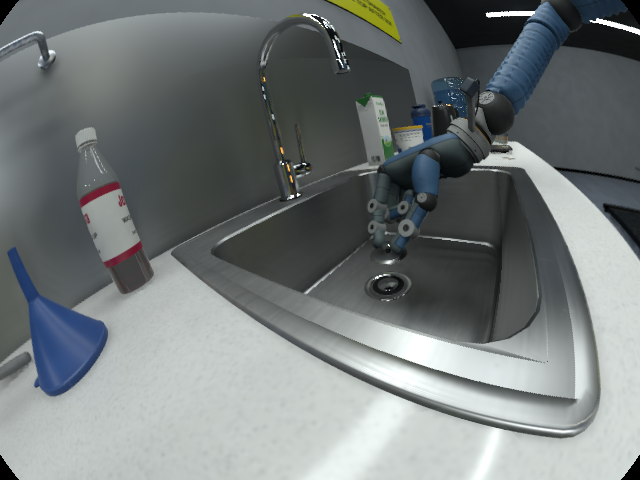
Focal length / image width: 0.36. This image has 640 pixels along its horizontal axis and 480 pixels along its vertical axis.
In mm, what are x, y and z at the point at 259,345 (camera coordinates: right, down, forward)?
(-36, 63, 126)

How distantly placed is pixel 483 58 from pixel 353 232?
6.145 meters

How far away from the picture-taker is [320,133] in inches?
24.78

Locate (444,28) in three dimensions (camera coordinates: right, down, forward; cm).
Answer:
(229.0, -389.1, 254.9)

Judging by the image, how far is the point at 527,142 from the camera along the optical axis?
3490 mm

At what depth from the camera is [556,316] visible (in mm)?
74

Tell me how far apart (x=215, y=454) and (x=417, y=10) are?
3080mm

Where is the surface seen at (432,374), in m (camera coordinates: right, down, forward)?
(0.048, 0.058, 0.080)

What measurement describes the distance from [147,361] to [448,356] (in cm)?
19.0

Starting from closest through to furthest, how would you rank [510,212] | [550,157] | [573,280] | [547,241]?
[573,280] < [547,241] < [510,212] < [550,157]

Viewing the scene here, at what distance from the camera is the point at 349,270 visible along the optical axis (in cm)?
50.1

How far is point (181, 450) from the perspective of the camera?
62 mm

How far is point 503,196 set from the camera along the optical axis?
374 mm

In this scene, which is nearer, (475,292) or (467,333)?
(467,333)

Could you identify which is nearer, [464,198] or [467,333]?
[467,333]

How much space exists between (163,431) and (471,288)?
0.439 metres

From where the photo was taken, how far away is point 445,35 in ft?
8.640

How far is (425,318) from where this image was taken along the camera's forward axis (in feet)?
1.043

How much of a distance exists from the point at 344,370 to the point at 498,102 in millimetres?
434

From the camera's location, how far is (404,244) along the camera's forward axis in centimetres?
36.7

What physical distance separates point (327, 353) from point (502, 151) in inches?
32.97

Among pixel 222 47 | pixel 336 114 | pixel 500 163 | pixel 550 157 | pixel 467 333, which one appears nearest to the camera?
pixel 467 333

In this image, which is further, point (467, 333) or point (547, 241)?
point (467, 333)
